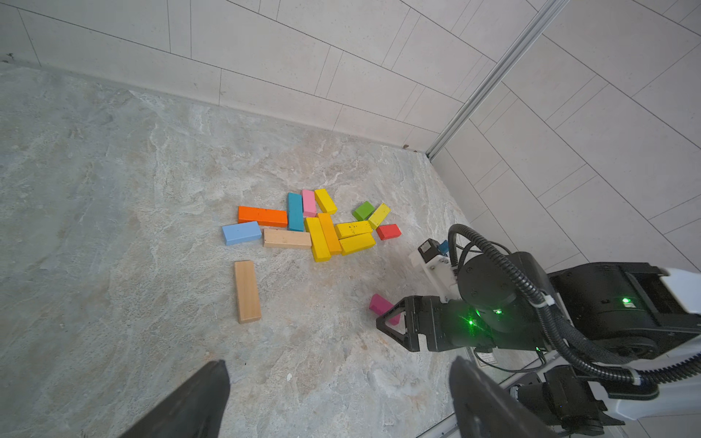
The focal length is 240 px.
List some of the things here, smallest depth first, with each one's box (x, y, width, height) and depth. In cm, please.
1. wooden block: [234, 261, 27, 63], 35.7 cm
2. light blue block: [222, 222, 39, 24], 40.7 cm
3. wooden block: [263, 228, 49, 21], 42.9 cm
4. wooden block: [238, 206, 22, 17], 43.0 cm
5. orange block: [238, 206, 50, 21], 45.2 cm
6. yellow block: [304, 217, 27, 45], 46.1 cm
7. wooden block: [317, 213, 24, 42], 48.1 cm
8. wooden block: [288, 193, 16, 39], 50.1 cm
9. yellow block: [339, 234, 37, 22], 50.9 cm
10. yellow block: [335, 221, 38, 18], 51.1 cm
11. pink block: [302, 190, 15, 28], 51.5 cm
12. yellow block: [314, 189, 23, 25], 53.1 cm
13. red block: [376, 224, 26, 17], 56.4 cm
14. green block: [352, 201, 23, 20], 58.1 cm
15. yellow block: [368, 203, 23, 27], 59.2 cm

